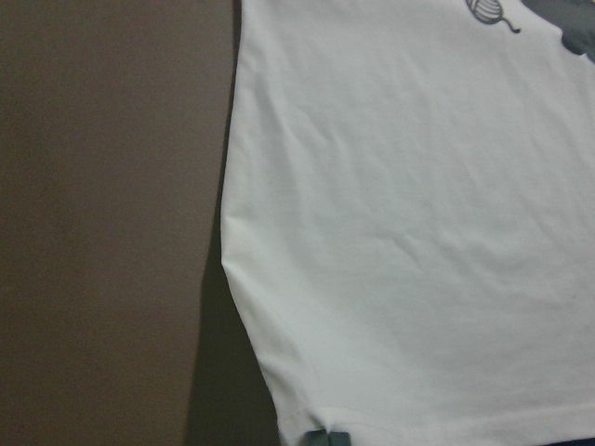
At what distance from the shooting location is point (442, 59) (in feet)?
1.049

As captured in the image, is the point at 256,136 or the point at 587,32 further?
the point at 587,32

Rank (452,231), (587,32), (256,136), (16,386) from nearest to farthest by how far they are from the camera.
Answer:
(16,386) → (256,136) → (452,231) → (587,32)

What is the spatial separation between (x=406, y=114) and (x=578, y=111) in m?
0.168

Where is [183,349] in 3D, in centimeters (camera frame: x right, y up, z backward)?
(-6.4, -7.0, -24.3)

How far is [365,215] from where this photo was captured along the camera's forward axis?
0.919ft

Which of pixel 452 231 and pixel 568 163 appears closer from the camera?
pixel 452 231

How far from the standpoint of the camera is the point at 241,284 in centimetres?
22.8

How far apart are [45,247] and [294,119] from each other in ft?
0.524

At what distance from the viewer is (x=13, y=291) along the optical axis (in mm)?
218

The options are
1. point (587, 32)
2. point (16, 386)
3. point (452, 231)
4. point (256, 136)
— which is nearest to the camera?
point (16, 386)

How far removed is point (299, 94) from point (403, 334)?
167mm

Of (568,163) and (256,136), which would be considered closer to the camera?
(256,136)

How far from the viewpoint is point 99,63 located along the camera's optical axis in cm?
24.2

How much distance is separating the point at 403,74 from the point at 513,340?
20.1 cm

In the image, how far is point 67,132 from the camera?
23.4 cm

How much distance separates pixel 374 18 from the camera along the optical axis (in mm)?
303

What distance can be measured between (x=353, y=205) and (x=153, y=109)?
0.440ft

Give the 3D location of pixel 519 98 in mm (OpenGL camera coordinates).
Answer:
(174, 100, -340)

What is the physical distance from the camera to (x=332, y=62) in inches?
11.39

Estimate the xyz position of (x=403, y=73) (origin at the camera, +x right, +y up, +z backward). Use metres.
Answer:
(0.074, 0.107, -0.305)

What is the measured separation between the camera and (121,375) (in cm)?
23.2

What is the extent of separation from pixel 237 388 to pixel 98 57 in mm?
205
